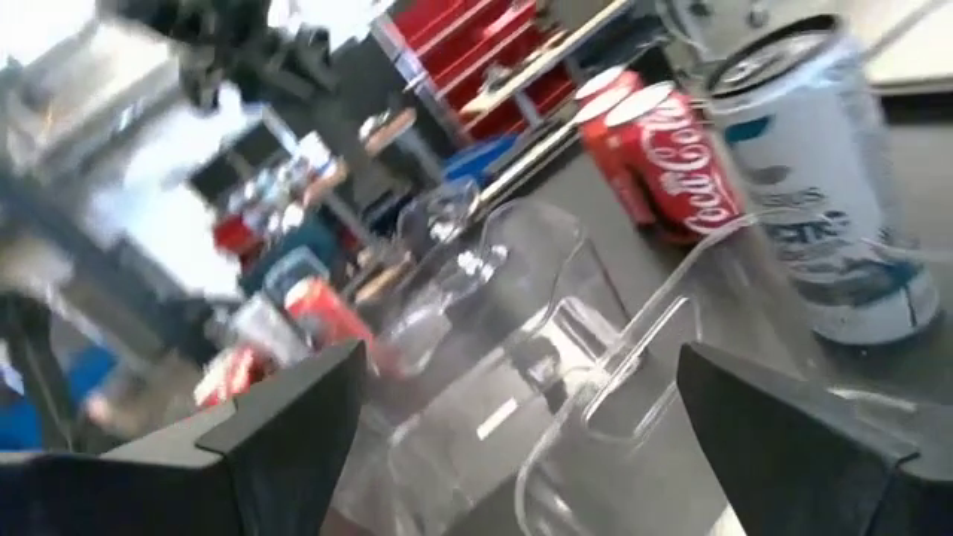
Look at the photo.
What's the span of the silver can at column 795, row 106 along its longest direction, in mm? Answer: Approx. 163 millimetres.
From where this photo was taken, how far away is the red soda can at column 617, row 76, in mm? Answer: Approx. 470 millimetres.
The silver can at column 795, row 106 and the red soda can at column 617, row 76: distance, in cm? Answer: Approx. 31.3 centimetres.
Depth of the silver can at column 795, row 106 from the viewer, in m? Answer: Approx. 0.185 metres.
